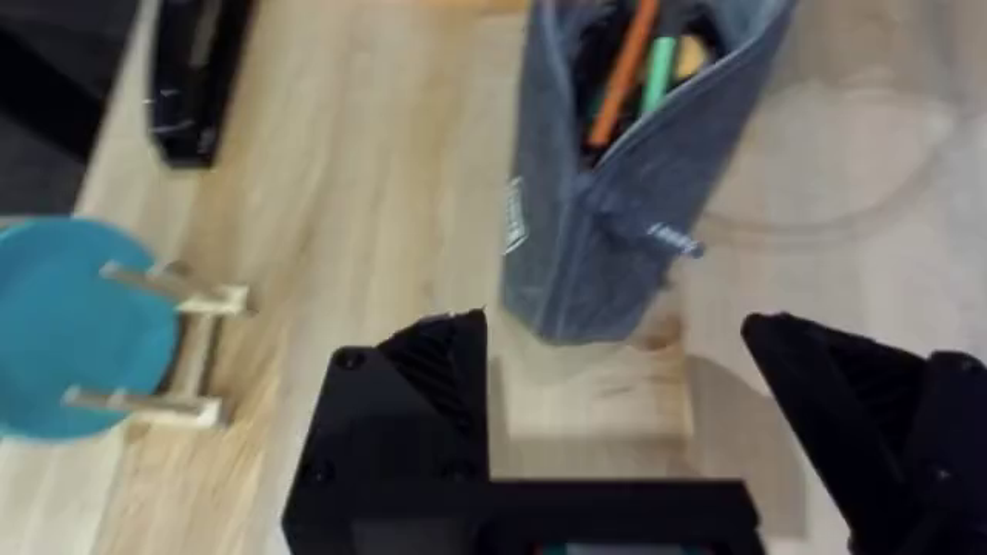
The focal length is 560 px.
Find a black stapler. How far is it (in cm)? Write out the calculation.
Location: (201, 23)
Edges: (152, 71), (232, 87)
Span in pixels = sqrt((232 - 152)^2 + (87 - 71)^2) = 82 px
Physical span: about 5.2 cm
Distance from the camera = focal length * physical span / span in pixels = 560 * 5.2 / 82 = 35.5 cm
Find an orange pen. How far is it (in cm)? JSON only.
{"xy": [639, 33], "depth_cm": 32.5}
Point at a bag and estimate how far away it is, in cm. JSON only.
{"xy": [602, 218], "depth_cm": 24.7}
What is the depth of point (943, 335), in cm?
28.4
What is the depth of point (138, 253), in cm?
31.2
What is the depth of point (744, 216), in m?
0.32
